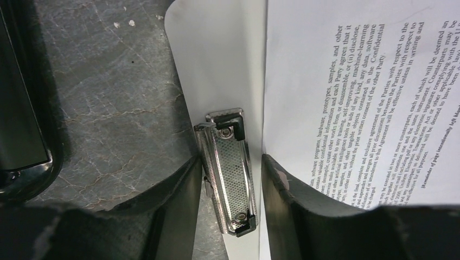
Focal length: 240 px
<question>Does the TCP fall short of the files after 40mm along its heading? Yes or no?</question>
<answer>No.</answer>
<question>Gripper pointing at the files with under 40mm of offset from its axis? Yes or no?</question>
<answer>No.</answer>
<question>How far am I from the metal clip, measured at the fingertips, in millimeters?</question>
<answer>Roughly 8mm.</answer>
